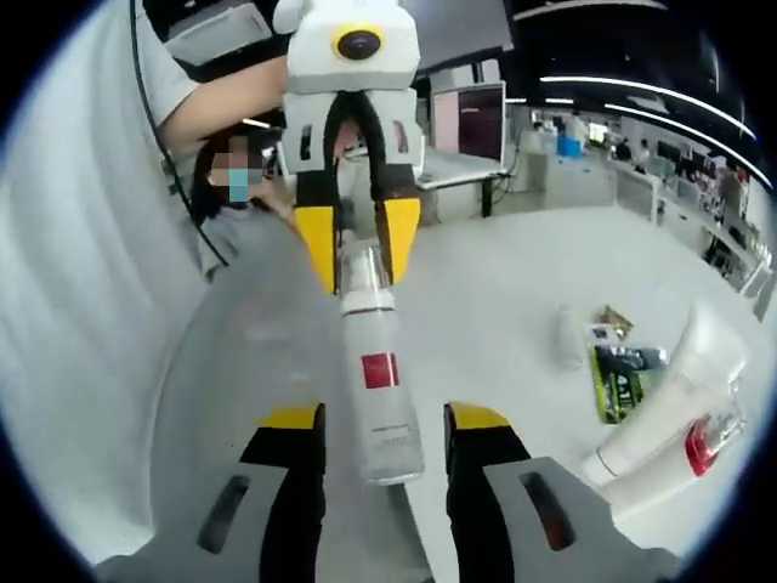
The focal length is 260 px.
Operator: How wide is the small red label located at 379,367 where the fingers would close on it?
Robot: Around 15 mm, I'd say.
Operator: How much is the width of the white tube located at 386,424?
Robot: My estimate is 23 mm.
